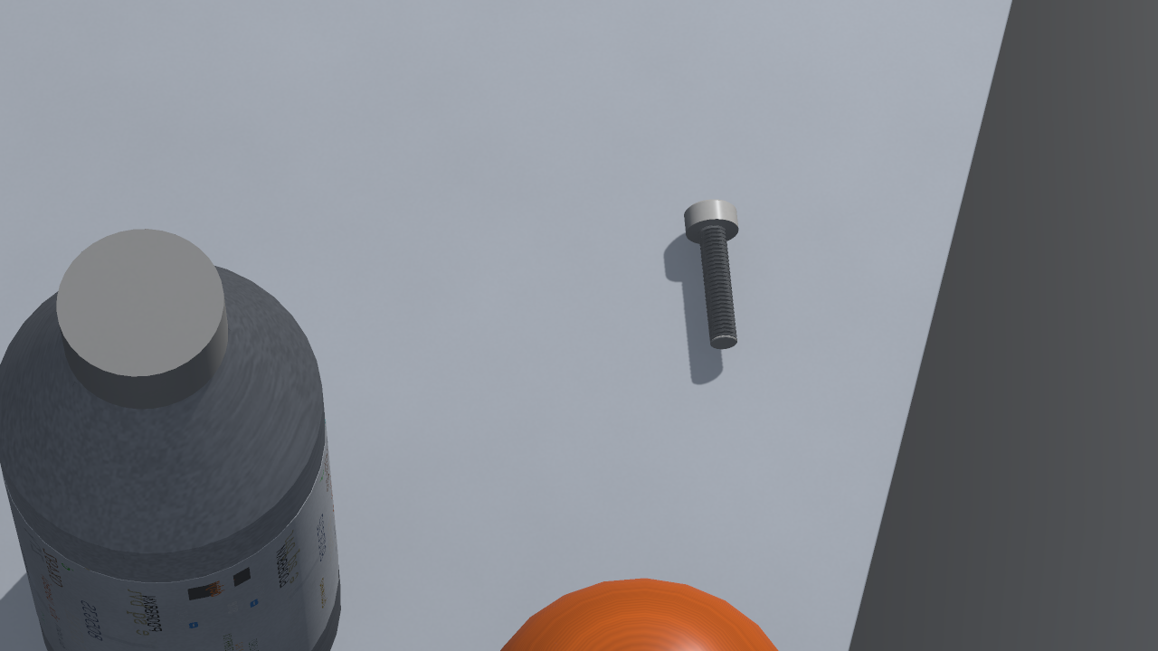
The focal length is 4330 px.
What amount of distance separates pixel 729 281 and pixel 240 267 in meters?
0.105

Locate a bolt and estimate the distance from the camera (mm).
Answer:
[713, 239], 926 mm

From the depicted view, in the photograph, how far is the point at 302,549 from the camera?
2.728ft

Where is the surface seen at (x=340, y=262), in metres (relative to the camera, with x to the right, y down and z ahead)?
(-0.051, -0.014, 0.932)

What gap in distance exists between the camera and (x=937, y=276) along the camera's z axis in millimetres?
932

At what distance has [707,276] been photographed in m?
0.923

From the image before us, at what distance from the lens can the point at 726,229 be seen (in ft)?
3.049

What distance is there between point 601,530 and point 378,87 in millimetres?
118

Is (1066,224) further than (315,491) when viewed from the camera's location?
Yes

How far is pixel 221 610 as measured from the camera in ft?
2.712

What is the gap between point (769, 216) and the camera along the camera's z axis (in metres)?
0.938

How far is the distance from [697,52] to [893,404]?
96 mm

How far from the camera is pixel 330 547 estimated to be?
0.857 metres

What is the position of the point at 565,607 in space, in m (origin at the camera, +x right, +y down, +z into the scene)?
(-0.003, 0.055, 0.839)

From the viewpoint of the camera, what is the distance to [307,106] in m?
0.950

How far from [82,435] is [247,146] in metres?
0.166

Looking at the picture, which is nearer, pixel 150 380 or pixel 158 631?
pixel 150 380

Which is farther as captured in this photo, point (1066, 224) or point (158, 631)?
point (1066, 224)
